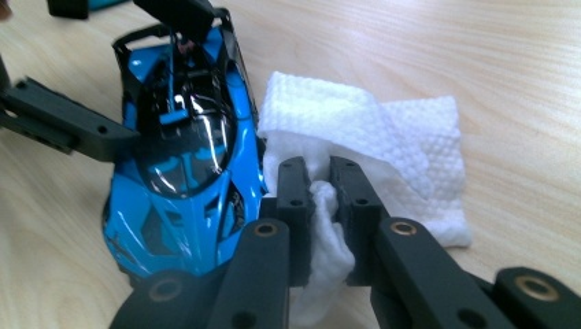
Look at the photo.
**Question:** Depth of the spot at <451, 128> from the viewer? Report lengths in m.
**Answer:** 0.118

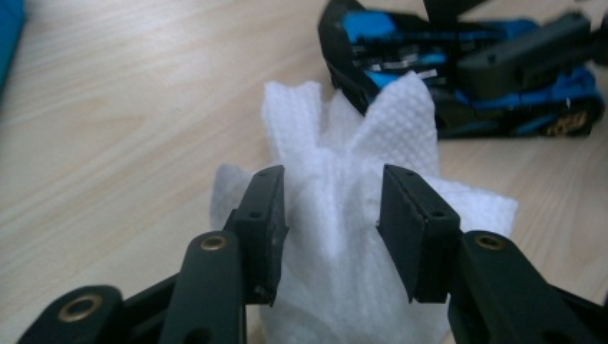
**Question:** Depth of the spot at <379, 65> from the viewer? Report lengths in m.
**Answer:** 0.134

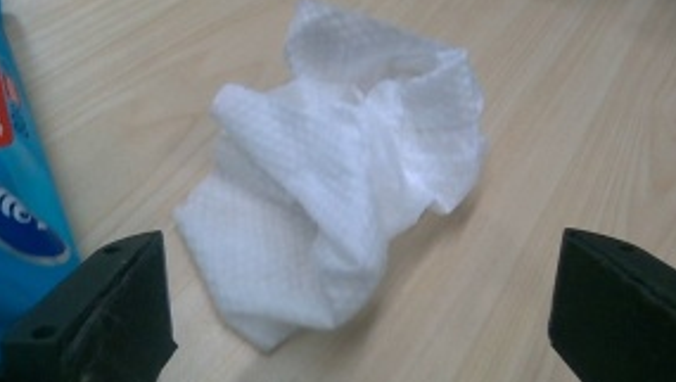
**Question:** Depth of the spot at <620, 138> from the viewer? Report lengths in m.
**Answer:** 0.237

